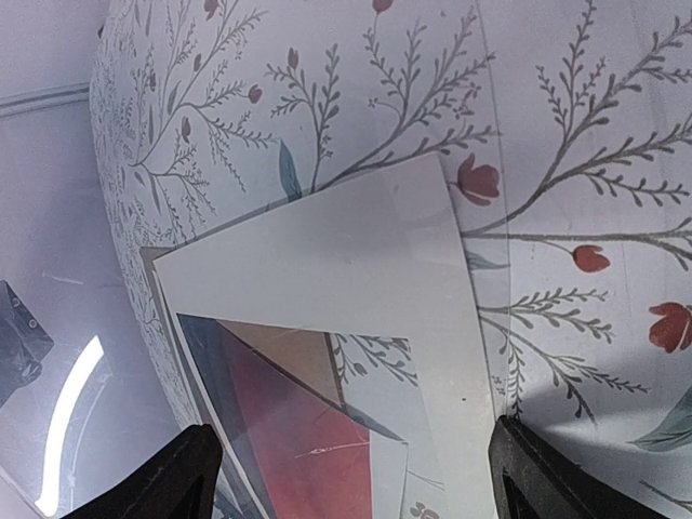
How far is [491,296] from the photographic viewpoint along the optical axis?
87 mm

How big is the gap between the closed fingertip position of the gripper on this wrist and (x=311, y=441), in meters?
0.10

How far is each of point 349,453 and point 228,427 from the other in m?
0.19

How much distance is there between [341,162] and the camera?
11.1 cm

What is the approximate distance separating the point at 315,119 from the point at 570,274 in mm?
88

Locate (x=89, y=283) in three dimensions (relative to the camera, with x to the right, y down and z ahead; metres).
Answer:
(-0.446, 0.045, 0.528)

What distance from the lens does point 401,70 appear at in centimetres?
8.6

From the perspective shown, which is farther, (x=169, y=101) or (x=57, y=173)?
(x=57, y=173)

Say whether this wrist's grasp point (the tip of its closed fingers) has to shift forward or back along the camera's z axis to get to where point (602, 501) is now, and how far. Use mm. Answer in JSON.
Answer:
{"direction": "back", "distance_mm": 45}

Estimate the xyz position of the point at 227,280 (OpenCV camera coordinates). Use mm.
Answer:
(-66, 13, 195)

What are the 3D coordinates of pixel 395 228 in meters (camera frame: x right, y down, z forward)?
(0.013, -0.008, 0.103)

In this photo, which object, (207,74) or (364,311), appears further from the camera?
(207,74)

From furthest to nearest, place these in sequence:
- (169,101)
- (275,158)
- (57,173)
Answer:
(57,173)
(169,101)
(275,158)

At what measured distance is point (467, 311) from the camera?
0.09 m

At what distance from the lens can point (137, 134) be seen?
27.1 centimetres

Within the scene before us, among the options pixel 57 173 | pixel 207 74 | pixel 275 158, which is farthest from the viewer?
pixel 57 173

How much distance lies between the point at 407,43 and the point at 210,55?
0.12 metres

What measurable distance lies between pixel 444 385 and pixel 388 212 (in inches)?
2.16

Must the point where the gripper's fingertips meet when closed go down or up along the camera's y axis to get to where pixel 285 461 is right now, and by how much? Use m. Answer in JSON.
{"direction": "down", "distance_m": 0.086}

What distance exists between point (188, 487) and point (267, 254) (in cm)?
9.9

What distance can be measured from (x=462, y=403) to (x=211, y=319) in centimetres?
18.3

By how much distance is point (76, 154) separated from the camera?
51.0cm

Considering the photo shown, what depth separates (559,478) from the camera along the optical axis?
0.197 feet

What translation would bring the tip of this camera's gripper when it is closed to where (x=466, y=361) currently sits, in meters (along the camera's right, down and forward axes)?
(0.032, -0.023, 0.004)

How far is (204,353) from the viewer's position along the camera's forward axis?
273 mm

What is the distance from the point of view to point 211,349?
0.26m

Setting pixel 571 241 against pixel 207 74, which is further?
pixel 207 74
